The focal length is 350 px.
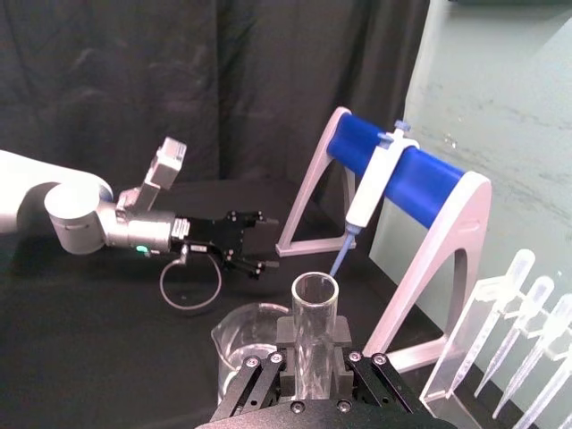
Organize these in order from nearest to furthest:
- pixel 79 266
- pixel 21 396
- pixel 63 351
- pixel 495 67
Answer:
pixel 21 396 → pixel 63 351 → pixel 79 266 → pixel 495 67

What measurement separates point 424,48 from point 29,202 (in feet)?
2.896

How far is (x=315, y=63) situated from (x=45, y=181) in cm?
63.9

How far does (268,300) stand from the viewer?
55.1 cm

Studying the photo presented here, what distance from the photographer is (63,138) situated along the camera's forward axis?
745mm

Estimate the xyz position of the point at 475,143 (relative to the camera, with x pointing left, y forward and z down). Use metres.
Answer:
(-0.418, 0.771, -0.158)

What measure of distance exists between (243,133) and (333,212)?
375mm

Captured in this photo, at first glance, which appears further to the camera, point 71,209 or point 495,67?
point 495,67

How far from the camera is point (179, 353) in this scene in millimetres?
444

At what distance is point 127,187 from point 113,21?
349 mm

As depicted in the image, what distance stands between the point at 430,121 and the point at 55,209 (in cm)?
82.0

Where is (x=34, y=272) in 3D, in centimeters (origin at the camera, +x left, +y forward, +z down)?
(38.6, 53.7, 8.8)

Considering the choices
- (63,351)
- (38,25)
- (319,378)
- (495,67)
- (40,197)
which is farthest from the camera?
(495,67)

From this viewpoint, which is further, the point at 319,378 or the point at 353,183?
the point at 353,183

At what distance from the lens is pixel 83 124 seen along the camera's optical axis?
0.745 m

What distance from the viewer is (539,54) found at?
0.631 m

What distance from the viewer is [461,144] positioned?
80.2cm

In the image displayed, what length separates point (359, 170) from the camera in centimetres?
50.0

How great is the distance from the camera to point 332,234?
2.456 ft

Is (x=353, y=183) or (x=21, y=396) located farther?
(x=353, y=183)

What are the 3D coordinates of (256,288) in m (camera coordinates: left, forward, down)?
(0.047, 0.571, 0.119)

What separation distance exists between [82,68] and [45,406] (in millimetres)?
609

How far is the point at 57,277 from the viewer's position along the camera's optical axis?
534mm
